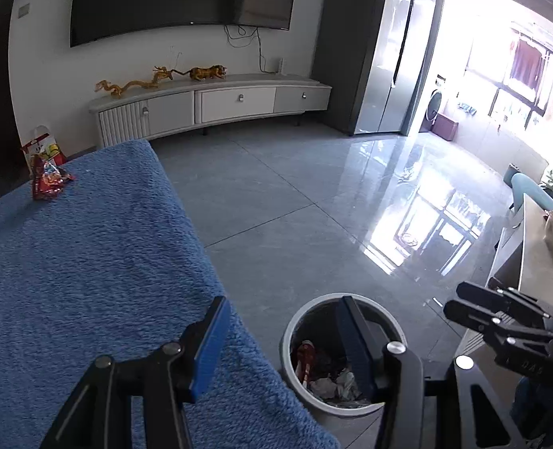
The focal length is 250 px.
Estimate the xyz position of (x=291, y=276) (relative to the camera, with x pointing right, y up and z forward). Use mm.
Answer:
(50, -173, 803)

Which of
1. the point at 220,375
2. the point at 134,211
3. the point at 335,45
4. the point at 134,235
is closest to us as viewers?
the point at 220,375

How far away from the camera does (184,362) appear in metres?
0.068

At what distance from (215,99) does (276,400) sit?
5.172 feet

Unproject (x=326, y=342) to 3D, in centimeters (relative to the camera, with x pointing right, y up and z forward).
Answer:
(11.4, -26.9, 50.7)

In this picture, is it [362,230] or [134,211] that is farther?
[362,230]

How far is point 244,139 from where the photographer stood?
1595 millimetres

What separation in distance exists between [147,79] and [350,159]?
1460 millimetres

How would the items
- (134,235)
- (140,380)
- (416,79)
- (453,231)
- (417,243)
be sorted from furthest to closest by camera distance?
(416,79), (453,231), (417,243), (134,235), (140,380)

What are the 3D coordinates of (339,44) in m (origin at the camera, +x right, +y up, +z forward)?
(0.509, 1.509, 1.589)

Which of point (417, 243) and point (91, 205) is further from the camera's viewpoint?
point (417, 243)

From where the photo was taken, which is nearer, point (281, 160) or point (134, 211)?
point (134, 211)

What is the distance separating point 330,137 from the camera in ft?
5.967

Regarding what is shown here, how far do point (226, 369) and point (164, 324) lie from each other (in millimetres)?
68

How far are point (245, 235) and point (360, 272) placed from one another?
17.59 inches

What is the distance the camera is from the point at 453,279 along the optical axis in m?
0.865

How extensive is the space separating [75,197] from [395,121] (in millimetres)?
2589

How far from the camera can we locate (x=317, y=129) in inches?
76.45

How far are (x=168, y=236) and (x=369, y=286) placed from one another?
0.733m

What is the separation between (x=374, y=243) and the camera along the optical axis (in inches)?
38.44

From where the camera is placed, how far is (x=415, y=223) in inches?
44.65

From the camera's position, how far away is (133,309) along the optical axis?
0.624 feet

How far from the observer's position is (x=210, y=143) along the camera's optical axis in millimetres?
1502
